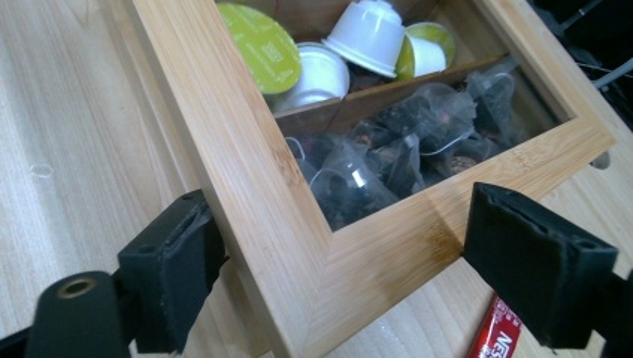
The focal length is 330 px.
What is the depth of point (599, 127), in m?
0.192
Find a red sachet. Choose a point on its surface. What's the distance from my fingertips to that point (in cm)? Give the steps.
Where the fingertips would meet: pixel (341, 203), depth ≈ 11.2 cm
Red sachet: pixel (496, 342), depth ≈ 19.9 cm
Ahead = object depth − fingertip depth = 19.9 − 11.2 = 8.7 cm
Right of the fingertips ≈ 10.3 cm
Down from the fingertips ≈ 9.3 cm
Distance = √(ahead² + right² + down²) = √(8.7² + 10.3² + 9.3²) = 16.4 cm
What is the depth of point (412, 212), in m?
0.094
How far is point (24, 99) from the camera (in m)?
0.176
